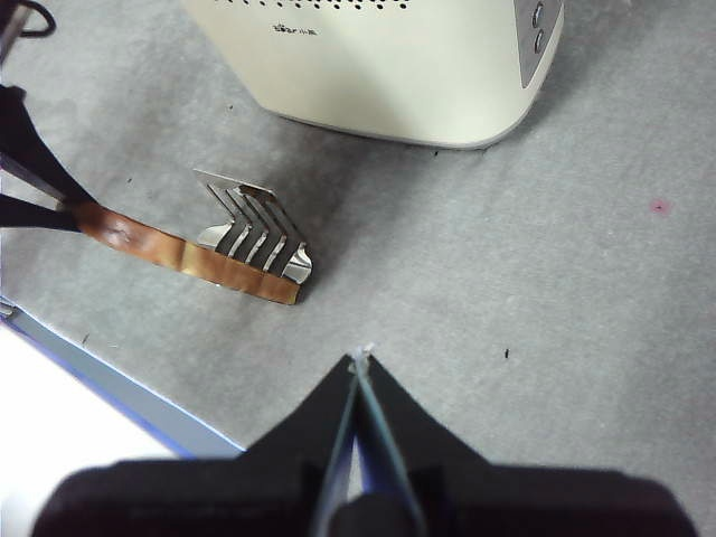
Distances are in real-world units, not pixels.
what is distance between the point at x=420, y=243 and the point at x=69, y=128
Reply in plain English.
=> The point at x=420, y=243 and the point at x=69, y=128 are 437 millimetres apart.
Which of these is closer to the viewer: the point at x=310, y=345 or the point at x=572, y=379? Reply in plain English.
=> Between the point at x=310, y=345 and the point at x=572, y=379, the lens is nearest to the point at x=572, y=379.
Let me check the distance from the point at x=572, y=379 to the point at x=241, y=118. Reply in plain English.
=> In the real scene, the point at x=572, y=379 and the point at x=241, y=118 are separated by 363 millimetres, point to point.
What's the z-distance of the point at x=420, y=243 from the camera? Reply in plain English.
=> The distance from the camera to the point at x=420, y=243 comes out to 366 millimetres.
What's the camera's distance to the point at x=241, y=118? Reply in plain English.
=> Along the camera's viewing axis, the point at x=241, y=118 is 477 millimetres out.
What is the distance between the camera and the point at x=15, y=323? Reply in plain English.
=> Relative to the camera, the point at x=15, y=323 sits at a depth of 474 millimetres.
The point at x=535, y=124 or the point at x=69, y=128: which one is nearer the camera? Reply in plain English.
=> Of the point at x=535, y=124 and the point at x=69, y=128, the shallower in depth is the point at x=535, y=124.
